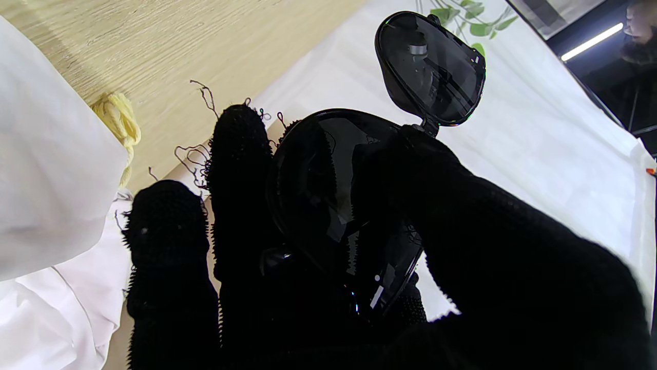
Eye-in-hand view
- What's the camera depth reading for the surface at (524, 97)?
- I'd say 34.2 in.
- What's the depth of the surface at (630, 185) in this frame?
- The camera is 34.7 in from the surface at (630, 185).
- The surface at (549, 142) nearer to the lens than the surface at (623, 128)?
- Yes.
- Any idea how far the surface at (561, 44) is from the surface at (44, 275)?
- Straight line: 151.7 in.
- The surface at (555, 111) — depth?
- Depth: 35.3 in.
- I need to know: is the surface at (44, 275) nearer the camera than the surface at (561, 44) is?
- Yes.
